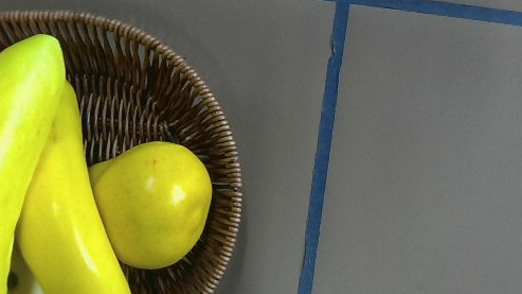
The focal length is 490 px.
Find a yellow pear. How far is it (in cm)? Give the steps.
Pixel: (150, 203)
Endpoints: (137, 145), (177, 261)
Span in pixels = sqrt((177 - 137)^2 + (261 - 145)^2) = 123 px
Real span: about 7.3 cm
Distance from the camera = focal length * real span / span in pixels = 490 * 7.3 / 123 = 29.1 cm
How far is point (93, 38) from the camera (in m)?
0.322
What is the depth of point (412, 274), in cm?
36.0
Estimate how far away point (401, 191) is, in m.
0.360
